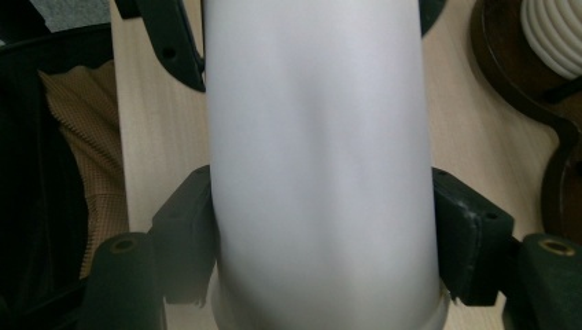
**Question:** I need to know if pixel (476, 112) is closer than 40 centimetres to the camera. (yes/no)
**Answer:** Yes

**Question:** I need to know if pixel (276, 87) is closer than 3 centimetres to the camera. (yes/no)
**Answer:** No

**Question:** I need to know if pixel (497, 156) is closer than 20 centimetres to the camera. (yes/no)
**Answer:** Yes

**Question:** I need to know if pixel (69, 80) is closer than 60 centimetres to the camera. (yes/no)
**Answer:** Yes

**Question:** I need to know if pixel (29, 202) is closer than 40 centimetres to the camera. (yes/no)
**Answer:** Yes

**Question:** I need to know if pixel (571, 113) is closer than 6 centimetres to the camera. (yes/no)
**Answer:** No

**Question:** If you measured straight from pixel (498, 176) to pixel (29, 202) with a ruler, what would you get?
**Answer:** 28.8 centimetres

